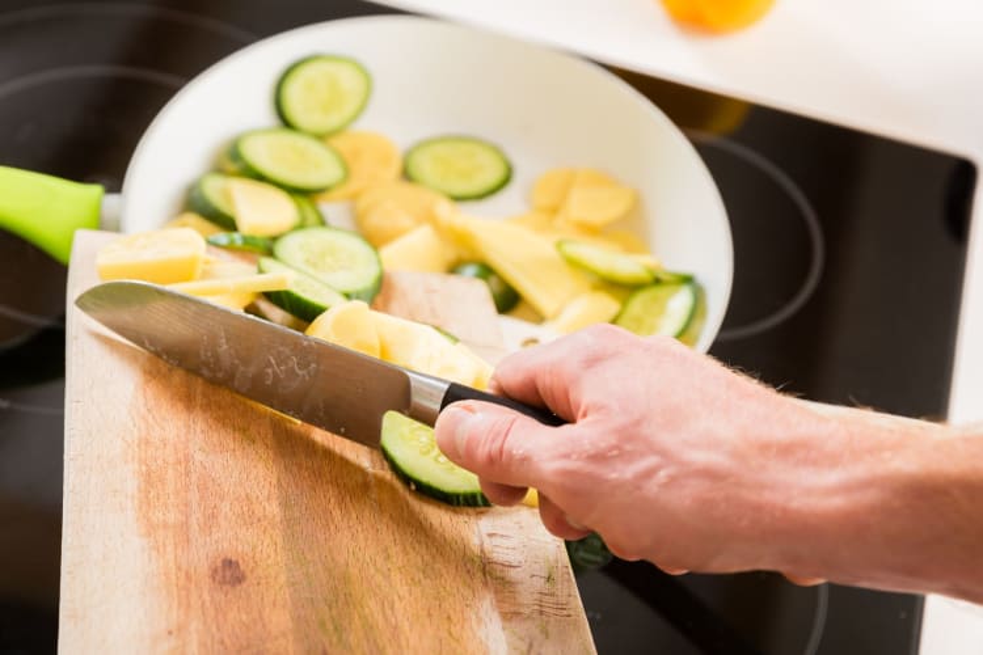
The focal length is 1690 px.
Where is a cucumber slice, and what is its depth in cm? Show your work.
Position in the image: (289, 160)
Opposite edges: (232, 144), (346, 174)
Span in pixels = sqrt((346 - 232)^2 + (174 - 144)^2) = 118 px
True span: about 5.7 cm
Distance from the camera = focal length * true span / span in pixels = 1690 * 5.7 / 118 = 81.6 cm
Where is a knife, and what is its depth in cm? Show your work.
Position in the image: (279, 363)
Opposite edges: (79, 300), (562, 422)
Span in pixels = sqrt((562 - 79)^2 + (422 - 300)^2) = 498 px
True span: about 19.1 cm
Distance from the camera = focal length * true span / span in pixels = 1690 * 19.1 / 498 = 64.8 cm
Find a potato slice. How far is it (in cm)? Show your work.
Position in the image: (520, 261)
Opposite edges: (446, 218), (576, 295)
Span in pixels = sqrt((576 - 446)^2 + (295 - 218)^2) = 151 px
True span: about 7.1 cm
Distance from the camera = focal length * true span / span in pixels = 1690 * 7.1 / 151 = 79.5 cm
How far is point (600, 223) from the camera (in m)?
0.837
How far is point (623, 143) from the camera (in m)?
0.855
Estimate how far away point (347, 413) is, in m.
0.651
